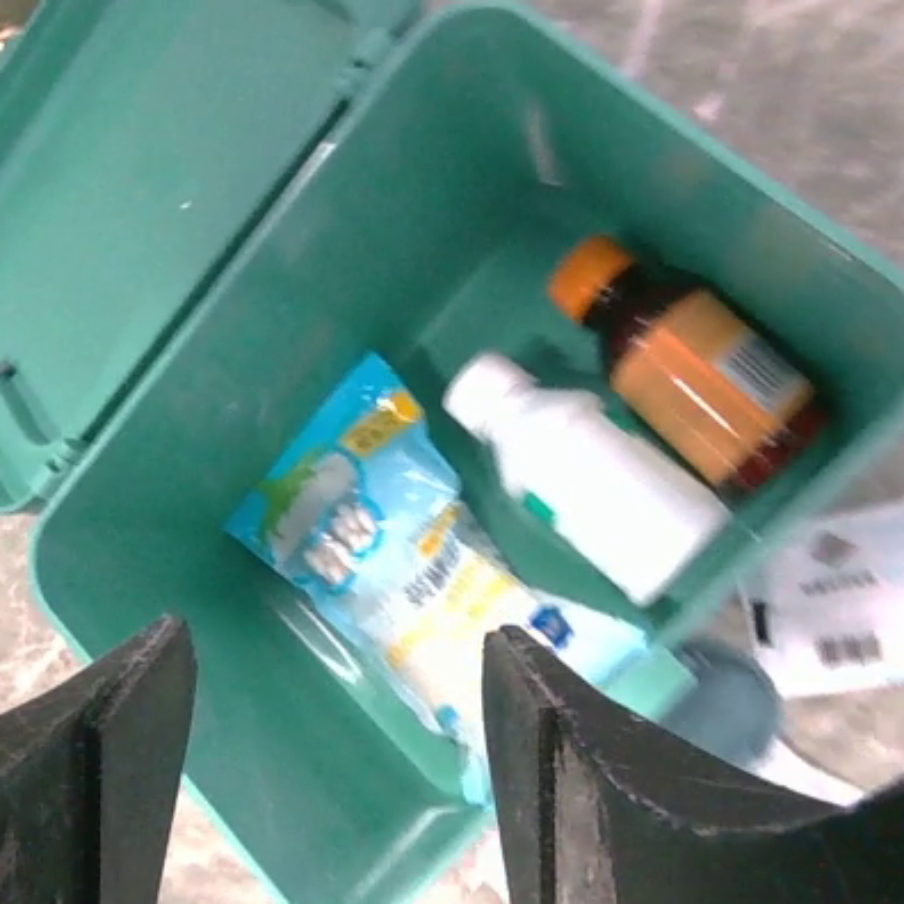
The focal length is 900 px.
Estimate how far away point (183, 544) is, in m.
0.342
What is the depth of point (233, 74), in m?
0.302
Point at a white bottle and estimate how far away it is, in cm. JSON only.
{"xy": [635, 514], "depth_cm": 28.7}
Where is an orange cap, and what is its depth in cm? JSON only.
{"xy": [585, 275], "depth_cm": 30.1}
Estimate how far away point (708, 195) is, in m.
0.229
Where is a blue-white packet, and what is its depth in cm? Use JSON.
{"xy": [357, 514], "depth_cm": 34.3}
